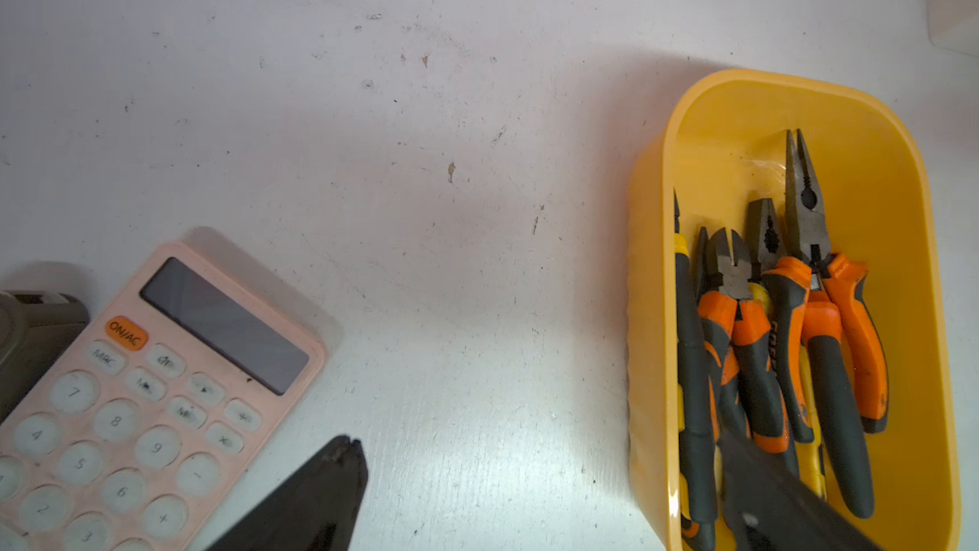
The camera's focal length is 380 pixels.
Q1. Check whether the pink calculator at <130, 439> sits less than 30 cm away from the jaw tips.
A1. Yep.

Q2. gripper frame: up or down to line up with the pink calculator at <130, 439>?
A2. For pointing at the pink calculator at <130, 439>, the required vertical shift in gripper coordinates is down.

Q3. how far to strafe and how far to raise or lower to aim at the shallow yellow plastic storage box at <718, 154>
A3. 12.1 cm to the right and 2.4 cm up, then it's aligned.

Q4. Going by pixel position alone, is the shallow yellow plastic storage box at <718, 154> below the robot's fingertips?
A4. Nope.

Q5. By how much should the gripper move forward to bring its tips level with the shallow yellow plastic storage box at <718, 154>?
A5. 18.7 cm in the pointing direction.

